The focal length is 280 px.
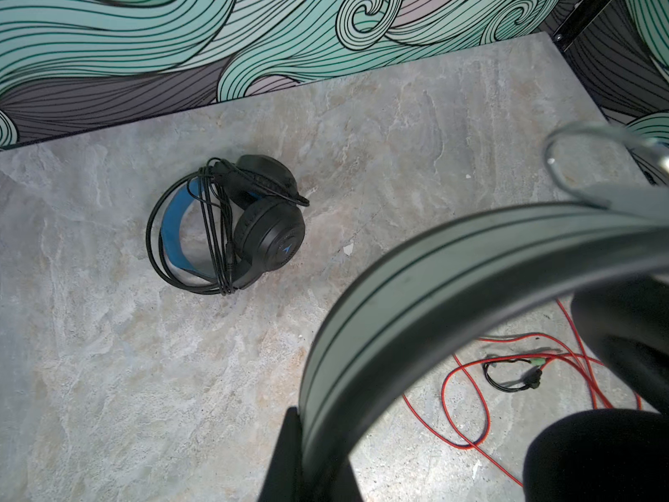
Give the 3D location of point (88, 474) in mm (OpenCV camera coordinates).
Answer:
(-302, 256, 308)

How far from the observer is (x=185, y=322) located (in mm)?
376

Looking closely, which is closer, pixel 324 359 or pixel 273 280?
pixel 324 359

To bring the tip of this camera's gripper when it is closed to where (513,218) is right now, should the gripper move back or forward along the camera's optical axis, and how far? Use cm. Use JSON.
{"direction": "back", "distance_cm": 1.7}

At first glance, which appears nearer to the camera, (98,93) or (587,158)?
(98,93)

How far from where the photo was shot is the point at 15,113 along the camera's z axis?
39.7 centimetres

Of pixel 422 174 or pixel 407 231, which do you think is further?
pixel 422 174

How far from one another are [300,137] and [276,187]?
17.5 centimetres

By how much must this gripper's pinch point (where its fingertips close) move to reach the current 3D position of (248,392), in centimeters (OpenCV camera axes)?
(-10.6, 12.4, 27.1)

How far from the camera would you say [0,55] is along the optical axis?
1.096ft

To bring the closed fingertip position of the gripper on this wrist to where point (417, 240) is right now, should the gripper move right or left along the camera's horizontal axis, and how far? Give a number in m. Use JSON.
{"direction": "right", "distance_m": 0.033}

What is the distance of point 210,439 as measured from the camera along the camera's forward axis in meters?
0.34

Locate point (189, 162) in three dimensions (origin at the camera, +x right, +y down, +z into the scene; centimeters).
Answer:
(-24.4, -13.7, 44.9)

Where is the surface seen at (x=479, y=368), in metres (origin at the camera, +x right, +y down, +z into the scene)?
(0.203, 0.157, 0.420)

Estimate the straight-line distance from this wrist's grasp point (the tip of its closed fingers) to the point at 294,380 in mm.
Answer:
309

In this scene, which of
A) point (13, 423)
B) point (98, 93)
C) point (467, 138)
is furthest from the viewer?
point (467, 138)

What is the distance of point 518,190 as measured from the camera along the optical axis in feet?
1.71

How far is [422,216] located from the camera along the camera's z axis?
0.48 m

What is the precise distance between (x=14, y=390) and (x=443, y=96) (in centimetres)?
79.7

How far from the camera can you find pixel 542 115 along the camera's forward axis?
22.89 inches

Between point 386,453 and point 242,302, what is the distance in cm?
26.9

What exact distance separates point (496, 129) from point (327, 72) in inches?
12.94

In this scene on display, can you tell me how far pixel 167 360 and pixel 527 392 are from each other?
50.1 cm

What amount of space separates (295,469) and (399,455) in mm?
376

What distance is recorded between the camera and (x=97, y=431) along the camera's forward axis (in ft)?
1.06

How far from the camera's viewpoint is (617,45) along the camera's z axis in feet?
2.04

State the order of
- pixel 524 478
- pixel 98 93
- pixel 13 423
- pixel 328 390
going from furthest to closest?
pixel 98 93 → pixel 13 423 → pixel 524 478 → pixel 328 390
